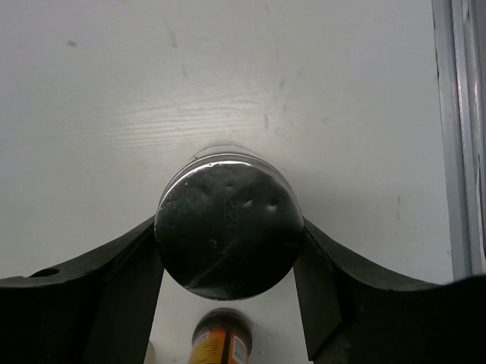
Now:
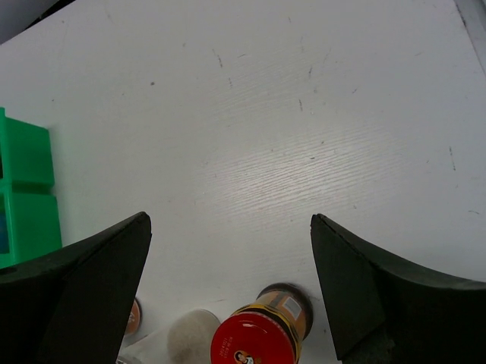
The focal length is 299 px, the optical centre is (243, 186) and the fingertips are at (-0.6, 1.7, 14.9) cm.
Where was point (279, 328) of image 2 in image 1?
out of view
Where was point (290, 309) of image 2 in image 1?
[238, 357]
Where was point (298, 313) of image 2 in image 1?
[243, 356]
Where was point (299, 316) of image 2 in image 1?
[245, 360]
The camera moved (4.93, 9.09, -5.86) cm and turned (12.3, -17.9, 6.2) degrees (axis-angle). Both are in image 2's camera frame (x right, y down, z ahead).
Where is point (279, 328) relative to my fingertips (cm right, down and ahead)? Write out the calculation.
Same point in image 1: out of view, so can't triangulate
Depth ≈ 21.8 cm
Right of the camera ≈ 2.7 cm
Down from the camera ≈ 10.5 cm
From the fingertips = (right, down, depth) − fingertips = (2.7, 10.5, 21.8) − (-0.6, 1.7, 14.9) = (3.3, 8.8, 6.9) cm
Between the fingers? no
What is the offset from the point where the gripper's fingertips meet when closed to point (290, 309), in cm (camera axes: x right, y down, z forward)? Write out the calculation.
Same point in image 1: (238, 357)
Lens distortion: small
Corrected for the turn = (238, 357) rotated by (-12.3, 17.9, -6.2) degrees = (370, 465)
Disparity in y = 465 − 309 = 156 px
Pixels from centre = 465 − 186 = 279 px
Depth = (focal length × move down − pixels from centre × move ahead) / disparity = (299 × 9.09 − 279 × (-5.86)) / 156 = (2717.91 − (-1634.94)) / 156 = 4352.85 / 156 = 27.9 cm
Right of the camera = (x − centre x) × depth / focal length = (290 − 243) × 27.9 / 299 = 4.4 cm
Down from the camera = (y − centre y) × depth / focal length = (309 − 186) × 27.9 / 299 = 11.5 cm
From the fingertips = (right, down, depth) − fingertips = (4.4, 11.5, 27.9) − (-0.6, 1.7, 14.9) = (5.0, 9.8, 13.0) cm
Between the fingers? no
